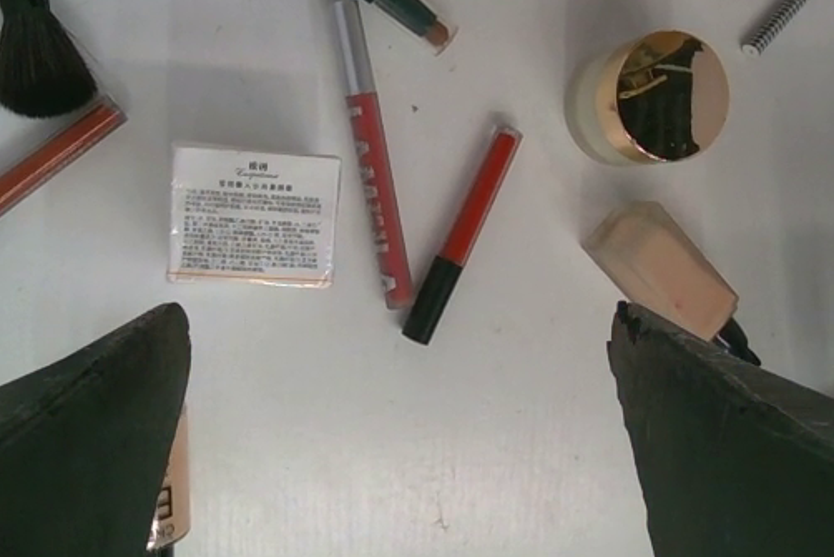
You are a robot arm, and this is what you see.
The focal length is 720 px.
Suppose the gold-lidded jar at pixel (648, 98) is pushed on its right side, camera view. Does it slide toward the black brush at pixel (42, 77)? Yes.
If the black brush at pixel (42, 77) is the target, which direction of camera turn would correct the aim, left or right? Left.
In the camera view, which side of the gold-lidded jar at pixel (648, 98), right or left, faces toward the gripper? Left.
